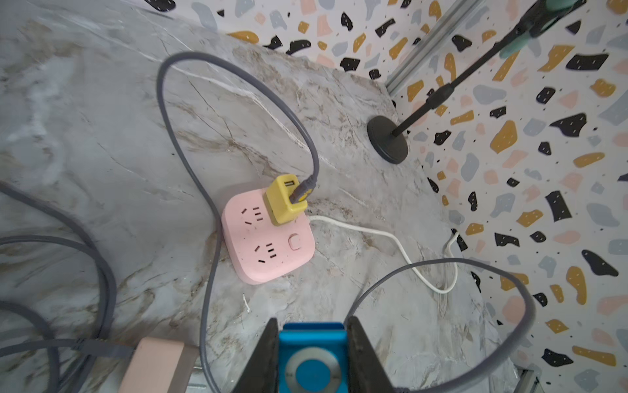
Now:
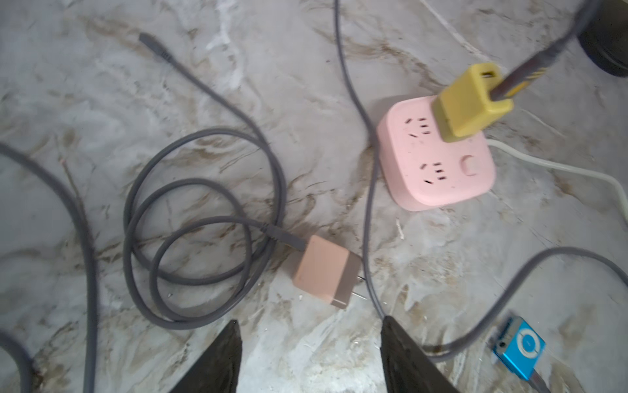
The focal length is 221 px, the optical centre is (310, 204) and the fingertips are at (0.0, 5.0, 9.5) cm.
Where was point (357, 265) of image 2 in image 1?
[193, 358]
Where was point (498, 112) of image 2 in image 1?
[297, 210]
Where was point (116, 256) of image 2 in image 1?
out of view
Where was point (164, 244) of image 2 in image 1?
out of view
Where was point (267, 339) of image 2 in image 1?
out of view
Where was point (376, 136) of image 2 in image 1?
[221, 222]
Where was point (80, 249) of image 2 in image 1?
out of view
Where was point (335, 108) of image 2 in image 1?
[181, 197]
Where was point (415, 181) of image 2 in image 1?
[250, 262]
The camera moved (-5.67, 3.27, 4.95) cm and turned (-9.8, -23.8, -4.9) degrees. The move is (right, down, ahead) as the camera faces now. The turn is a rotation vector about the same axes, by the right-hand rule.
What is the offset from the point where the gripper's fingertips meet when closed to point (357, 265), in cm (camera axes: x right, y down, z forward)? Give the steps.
Match in image 1: (193, 358)
Lens distortion: small
With the camera's turn undone = (193, 358) rotated by (9.8, 23.8, 4.9) degrees = (291, 289)
Shift in x = 291 - 357 = -66 px
Pixels from centre = 291 - 310 = -19 px
Depth = (focal length * move right - pixels from centre * move ahead) / shift = (221 * (-5.67) - (-19) * 4.95) / (-66) = (-1253.07 - (-94.05)) / (-66) = -1159.02 / (-66) = 17.6 cm
Right of the camera ~ 3.7 cm
Down from the camera ~ 4.6 cm
Offset = (right, down, depth) - fingertips = (3.7, 4.6, 17.6) - (0.0, 5.0, 9.5) = (3.7, -0.4, 8.1) cm
Between the fingers? no
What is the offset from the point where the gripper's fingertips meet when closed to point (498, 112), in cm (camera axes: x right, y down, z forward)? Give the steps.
Match in image 1: (297, 210)
Lens distortion: small
With the camera's turn undone = (297, 210) rotated by (9.8, 23.8, 4.9) degrees = (394, 174)
Shift in x = 394 - 498 = -104 px
Pixels from centre = 394 - 310 = 84 px
Depth = (focal length * move right - pixels from centre * move ahead) / shift = (221 * (-5.67) - 84 * 4.95) / (-104) = (-1253.07 - 415.8) / (-104) = -1668.87 / (-104) = 16.0 cm
Right of the camera ~ 13.7 cm
Down from the camera ~ -6.3 cm
Offset = (right, down, depth) - fingertips = (13.7, -6.3, 16.0) - (0.0, 5.0, 9.5) = (13.7, -11.3, 6.5) cm
Between the fingers? no
